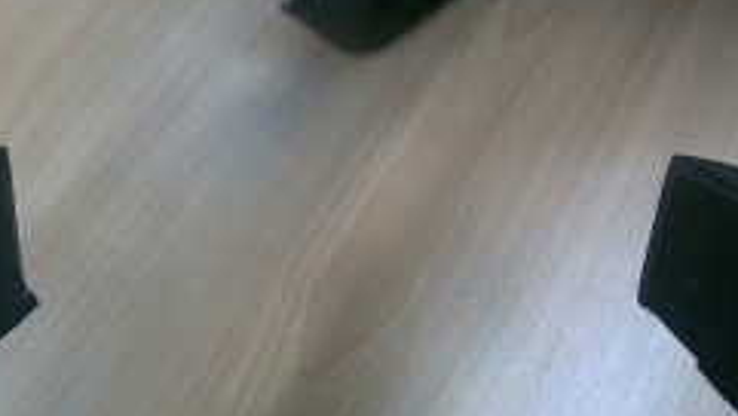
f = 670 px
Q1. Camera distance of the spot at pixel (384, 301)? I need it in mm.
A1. Close to 187 millimetres.

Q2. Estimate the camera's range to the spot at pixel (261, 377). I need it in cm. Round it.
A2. Depth: 17 centimetres.

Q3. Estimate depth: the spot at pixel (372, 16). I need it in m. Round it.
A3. Roughly 0.14 metres from the viewpoint.

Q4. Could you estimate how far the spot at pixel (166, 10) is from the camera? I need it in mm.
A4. Close to 213 millimetres.

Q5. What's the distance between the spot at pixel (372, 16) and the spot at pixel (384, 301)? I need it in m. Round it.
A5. Best guess: 0.08 metres.

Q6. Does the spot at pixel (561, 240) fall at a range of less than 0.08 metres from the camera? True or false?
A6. false

